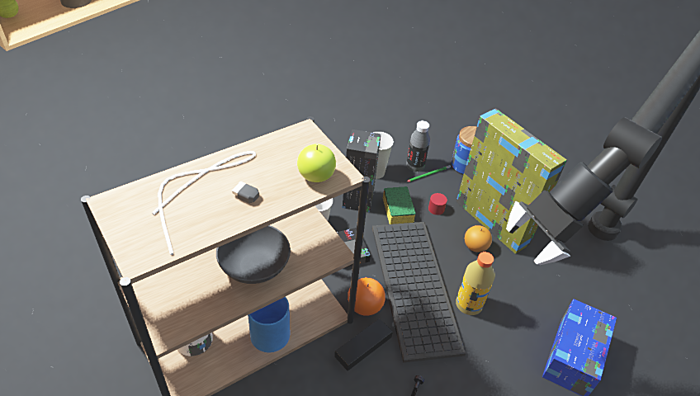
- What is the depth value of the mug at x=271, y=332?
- Around 1.14 meters.
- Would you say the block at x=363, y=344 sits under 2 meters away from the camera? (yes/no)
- Yes.
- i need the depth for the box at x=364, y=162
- Around 1.37 meters.
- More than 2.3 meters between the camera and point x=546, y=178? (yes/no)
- No.
